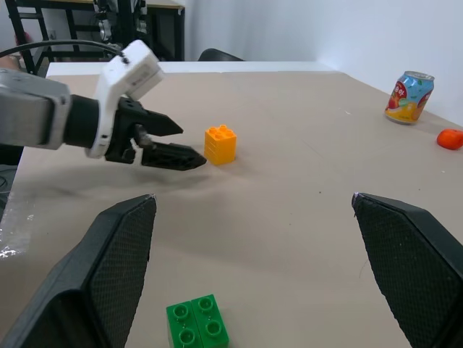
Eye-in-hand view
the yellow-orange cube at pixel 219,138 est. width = 3.9 cm
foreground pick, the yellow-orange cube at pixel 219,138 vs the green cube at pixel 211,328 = The green cube
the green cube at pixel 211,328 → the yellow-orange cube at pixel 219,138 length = 22.2 cm
